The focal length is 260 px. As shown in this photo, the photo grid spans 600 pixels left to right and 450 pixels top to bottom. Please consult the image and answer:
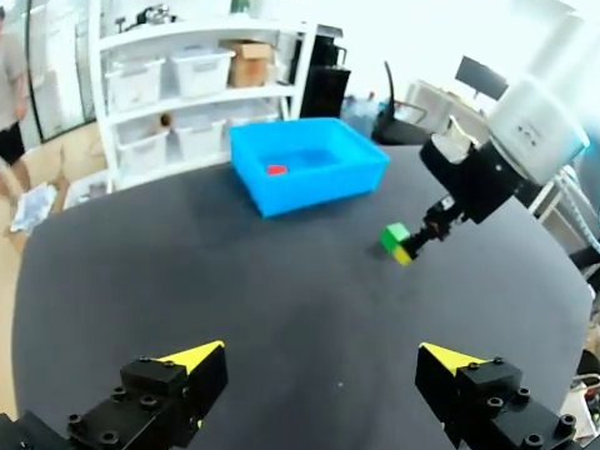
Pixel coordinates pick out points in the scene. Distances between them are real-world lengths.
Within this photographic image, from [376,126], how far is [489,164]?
1.467m

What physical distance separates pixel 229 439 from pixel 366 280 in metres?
0.246

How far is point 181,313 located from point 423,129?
5.785 ft

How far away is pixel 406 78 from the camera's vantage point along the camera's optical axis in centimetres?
231.1

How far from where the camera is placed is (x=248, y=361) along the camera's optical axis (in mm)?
231

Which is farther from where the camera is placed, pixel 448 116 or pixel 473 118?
pixel 448 116

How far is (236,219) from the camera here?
1.213 ft

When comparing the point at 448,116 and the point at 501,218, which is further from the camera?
the point at 448,116

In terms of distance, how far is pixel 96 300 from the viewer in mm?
236

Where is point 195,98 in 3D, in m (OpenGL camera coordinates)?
(-0.538, 0.653, -1.164)

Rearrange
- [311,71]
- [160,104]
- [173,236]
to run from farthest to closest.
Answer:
[311,71] → [160,104] → [173,236]

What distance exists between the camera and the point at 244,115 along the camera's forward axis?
61.48 inches

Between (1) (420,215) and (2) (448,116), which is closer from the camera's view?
(1) (420,215)

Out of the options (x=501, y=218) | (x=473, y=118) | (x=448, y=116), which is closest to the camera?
(x=501, y=218)

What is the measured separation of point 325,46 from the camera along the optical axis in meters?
1.516

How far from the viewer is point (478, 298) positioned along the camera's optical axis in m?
0.326

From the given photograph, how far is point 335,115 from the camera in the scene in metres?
1.806

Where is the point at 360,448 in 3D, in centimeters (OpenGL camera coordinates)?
(5.3, -20.8, -17.7)

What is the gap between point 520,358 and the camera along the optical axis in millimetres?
250

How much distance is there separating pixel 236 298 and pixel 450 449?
0.299m

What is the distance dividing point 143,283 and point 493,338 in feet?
1.550

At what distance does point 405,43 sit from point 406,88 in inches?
20.91

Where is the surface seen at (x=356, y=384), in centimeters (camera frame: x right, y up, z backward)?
(5.5, -16.0, -22.7)
